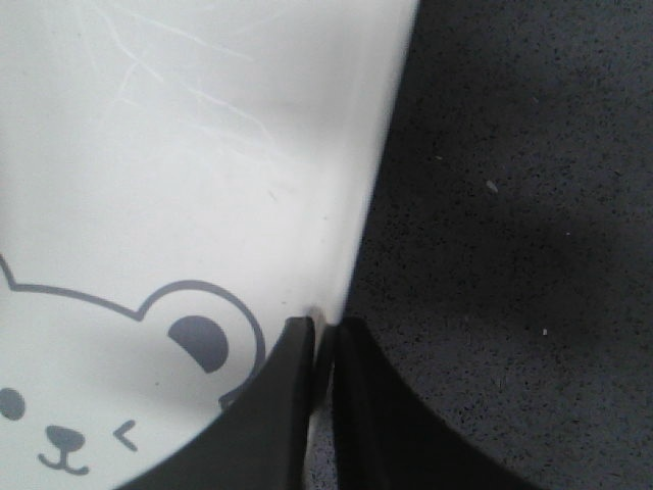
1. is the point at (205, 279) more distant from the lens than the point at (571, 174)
no
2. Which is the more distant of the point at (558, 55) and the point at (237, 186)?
the point at (558, 55)
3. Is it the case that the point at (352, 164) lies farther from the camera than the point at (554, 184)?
no
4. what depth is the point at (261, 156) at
~13.6 centimetres
